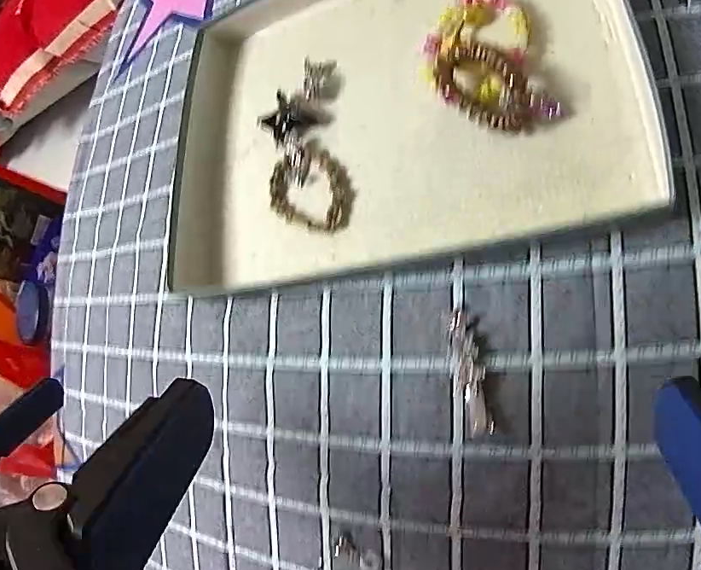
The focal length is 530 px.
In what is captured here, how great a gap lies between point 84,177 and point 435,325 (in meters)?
0.410

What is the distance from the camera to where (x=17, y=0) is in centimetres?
124.2

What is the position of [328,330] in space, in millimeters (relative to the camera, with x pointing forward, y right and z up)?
(293, -12, -25)

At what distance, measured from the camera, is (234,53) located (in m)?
0.379

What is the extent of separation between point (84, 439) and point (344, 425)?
11.55 inches

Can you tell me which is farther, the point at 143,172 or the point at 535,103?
the point at 143,172

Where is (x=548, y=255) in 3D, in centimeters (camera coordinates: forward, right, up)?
(23.2, 9.2, 1.3)

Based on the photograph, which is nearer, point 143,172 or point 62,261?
point 143,172

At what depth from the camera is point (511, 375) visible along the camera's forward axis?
0.234m

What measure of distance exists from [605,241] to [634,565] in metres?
0.153

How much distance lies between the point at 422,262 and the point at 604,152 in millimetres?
102

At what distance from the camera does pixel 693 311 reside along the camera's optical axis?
0.628 feet

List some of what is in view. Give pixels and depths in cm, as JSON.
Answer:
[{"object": "small silver trinket", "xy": [350, 552], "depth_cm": 26.7}]

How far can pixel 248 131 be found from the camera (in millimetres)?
350

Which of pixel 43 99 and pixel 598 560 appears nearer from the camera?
pixel 598 560

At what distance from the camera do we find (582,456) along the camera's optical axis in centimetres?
21.0

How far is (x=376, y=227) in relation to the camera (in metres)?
0.282

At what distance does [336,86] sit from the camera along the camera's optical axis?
0.313 metres
